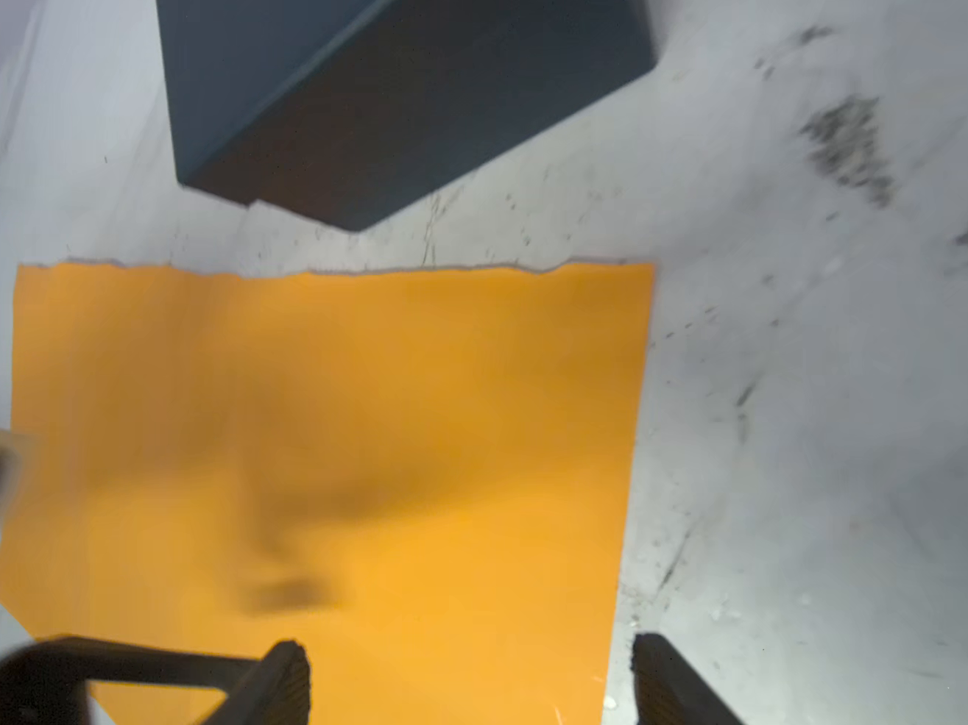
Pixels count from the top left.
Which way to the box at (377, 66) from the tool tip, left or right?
Left.
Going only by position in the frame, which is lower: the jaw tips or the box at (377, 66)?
The jaw tips.
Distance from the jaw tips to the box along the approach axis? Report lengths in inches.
3.1 in.
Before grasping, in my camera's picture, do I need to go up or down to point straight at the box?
Up.
